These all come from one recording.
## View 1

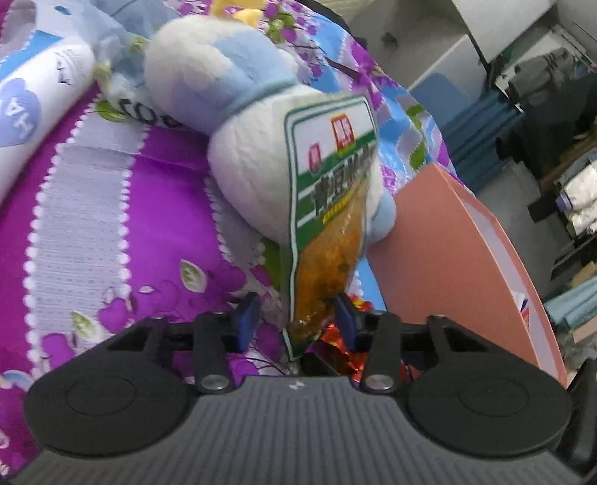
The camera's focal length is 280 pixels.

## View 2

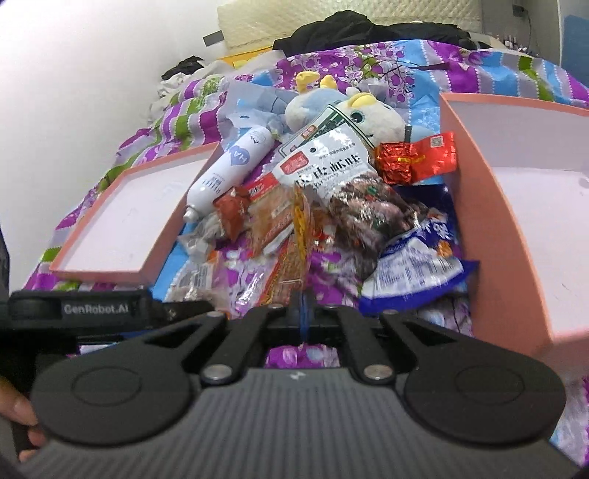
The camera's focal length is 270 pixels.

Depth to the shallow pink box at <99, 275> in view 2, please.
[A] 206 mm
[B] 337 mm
B
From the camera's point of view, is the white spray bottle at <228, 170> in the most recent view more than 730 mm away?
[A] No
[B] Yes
A
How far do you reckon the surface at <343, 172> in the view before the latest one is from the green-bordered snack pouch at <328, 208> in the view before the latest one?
18 mm
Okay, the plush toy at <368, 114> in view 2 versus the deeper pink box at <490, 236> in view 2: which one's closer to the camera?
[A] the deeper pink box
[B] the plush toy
A
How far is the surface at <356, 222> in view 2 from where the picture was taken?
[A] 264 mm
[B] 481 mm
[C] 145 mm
A
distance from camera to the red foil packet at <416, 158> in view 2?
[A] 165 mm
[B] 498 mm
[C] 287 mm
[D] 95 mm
C
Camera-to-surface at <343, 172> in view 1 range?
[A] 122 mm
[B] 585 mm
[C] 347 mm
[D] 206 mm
A
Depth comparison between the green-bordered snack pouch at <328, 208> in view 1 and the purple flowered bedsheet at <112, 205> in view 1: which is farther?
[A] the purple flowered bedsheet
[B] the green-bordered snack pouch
A
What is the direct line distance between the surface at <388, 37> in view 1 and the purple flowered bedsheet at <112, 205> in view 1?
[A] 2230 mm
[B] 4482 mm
A
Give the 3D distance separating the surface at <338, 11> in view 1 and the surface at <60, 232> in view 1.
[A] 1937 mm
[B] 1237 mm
A
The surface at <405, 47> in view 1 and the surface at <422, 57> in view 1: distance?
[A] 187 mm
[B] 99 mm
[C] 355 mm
A
